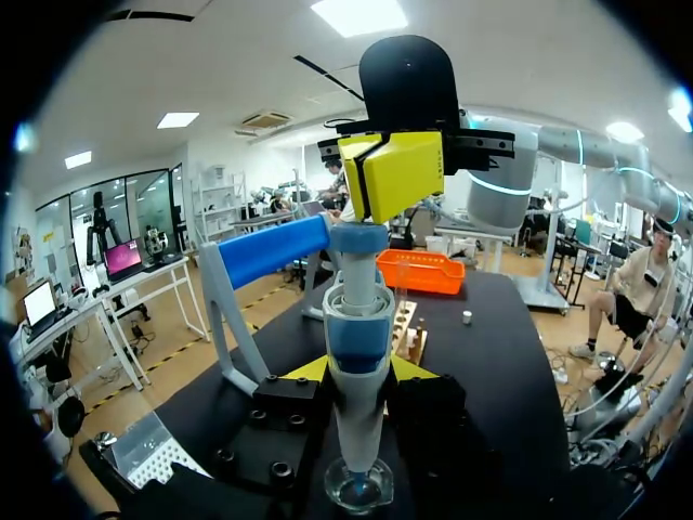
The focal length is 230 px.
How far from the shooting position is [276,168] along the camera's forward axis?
551.9 cm

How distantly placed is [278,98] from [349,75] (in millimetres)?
1177

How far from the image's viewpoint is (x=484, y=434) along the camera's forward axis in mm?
241

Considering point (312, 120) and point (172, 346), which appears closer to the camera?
point (172, 346)

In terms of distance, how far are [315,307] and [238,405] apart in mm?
373

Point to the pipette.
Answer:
(357, 358)

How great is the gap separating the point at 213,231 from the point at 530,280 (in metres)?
5.357

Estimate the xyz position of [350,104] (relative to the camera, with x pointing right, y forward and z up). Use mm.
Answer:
(-123, 3167, 2835)

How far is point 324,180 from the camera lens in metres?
6.086

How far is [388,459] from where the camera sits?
232mm

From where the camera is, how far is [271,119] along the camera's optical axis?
3.312m

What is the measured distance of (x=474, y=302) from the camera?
628 millimetres

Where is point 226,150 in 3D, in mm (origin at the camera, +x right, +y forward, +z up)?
(-2944, 4045, 2730)

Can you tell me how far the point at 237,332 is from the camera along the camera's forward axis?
0.272 meters

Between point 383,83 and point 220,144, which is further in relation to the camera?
point 220,144

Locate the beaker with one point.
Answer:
(360,488)

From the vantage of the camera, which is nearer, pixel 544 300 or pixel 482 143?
pixel 482 143

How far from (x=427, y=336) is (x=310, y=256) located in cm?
33.2

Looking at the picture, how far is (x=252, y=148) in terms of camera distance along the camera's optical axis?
184.54 inches
